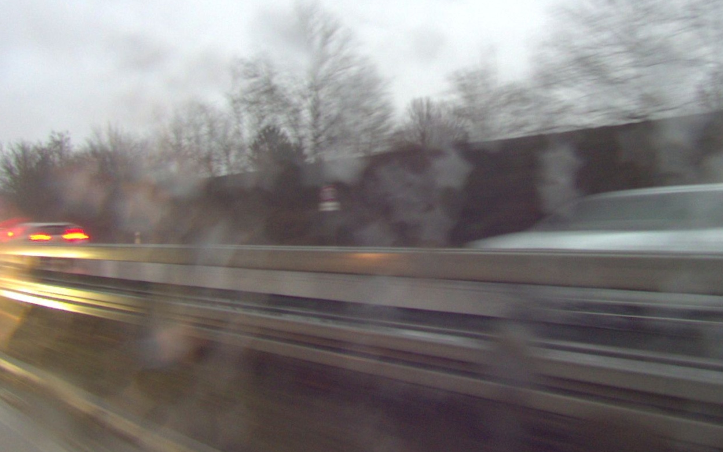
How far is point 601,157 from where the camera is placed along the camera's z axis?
19.9 meters

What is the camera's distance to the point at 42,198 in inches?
2823

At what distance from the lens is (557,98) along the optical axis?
73.9 feet

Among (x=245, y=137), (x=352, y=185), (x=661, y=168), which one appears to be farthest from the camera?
(x=245, y=137)

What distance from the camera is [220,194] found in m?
43.5

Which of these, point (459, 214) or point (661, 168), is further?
point (459, 214)

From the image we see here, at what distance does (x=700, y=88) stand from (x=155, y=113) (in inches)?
1552

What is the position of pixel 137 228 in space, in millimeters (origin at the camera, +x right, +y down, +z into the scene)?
(-17690, 162, 47857)

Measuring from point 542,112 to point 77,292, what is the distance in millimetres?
20827

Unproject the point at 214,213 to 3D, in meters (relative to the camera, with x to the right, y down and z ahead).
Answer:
(-11.41, -0.97, 46.45)

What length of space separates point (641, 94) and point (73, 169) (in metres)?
56.0

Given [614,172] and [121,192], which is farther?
[121,192]

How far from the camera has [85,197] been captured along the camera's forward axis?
57.7 meters

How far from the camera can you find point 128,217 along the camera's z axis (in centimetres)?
5081

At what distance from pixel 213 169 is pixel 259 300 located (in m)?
35.8

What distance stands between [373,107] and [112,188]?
3349 centimetres

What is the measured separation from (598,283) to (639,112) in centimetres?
1962

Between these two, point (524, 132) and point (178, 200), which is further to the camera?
point (178, 200)

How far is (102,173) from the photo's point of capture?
55.9 meters

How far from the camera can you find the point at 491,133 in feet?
79.2

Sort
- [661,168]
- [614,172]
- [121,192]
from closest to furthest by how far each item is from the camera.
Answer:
[661,168]
[614,172]
[121,192]

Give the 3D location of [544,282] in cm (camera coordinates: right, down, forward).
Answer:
(106, 32, 327)

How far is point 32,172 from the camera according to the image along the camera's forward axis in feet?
246
